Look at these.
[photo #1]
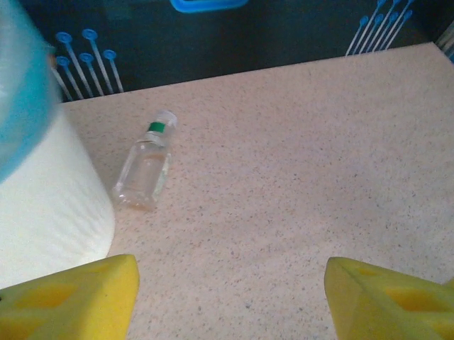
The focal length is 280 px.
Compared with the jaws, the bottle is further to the left in the image.
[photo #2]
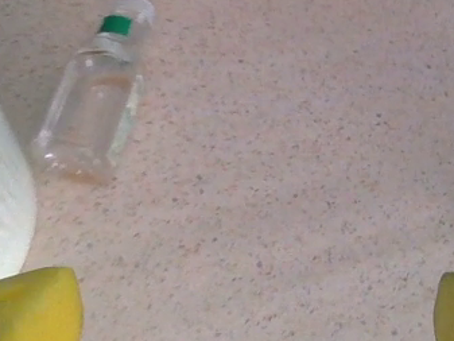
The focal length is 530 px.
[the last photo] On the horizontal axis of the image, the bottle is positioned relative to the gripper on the left.
